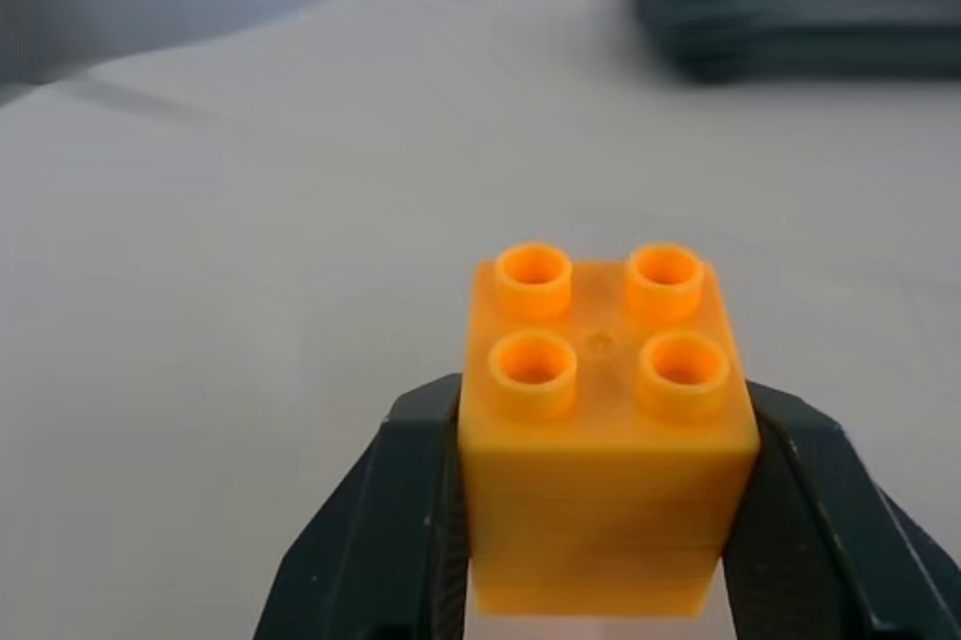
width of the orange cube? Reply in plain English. About 1.2 inches.
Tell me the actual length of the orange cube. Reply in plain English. 1.9 inches end to end.
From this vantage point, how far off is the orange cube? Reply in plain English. Depth: 3.0 inches.
